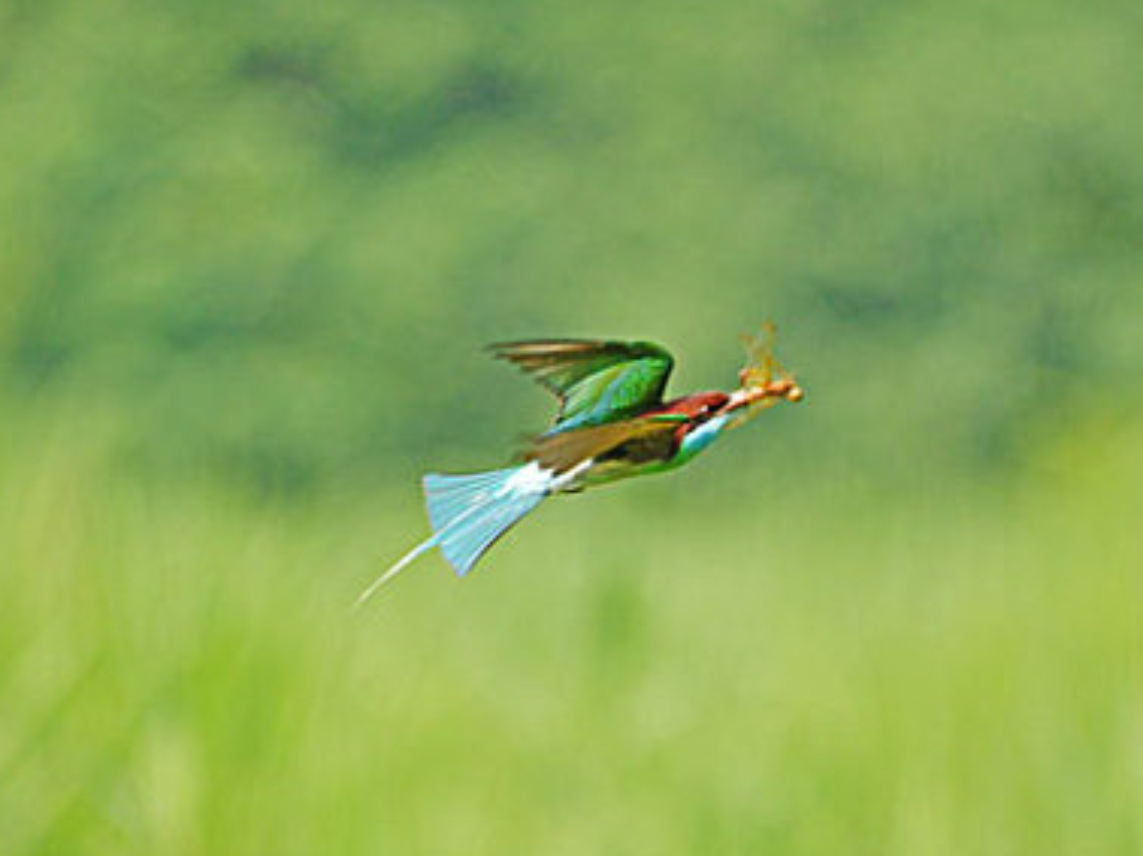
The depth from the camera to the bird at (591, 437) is 1.70 meters.
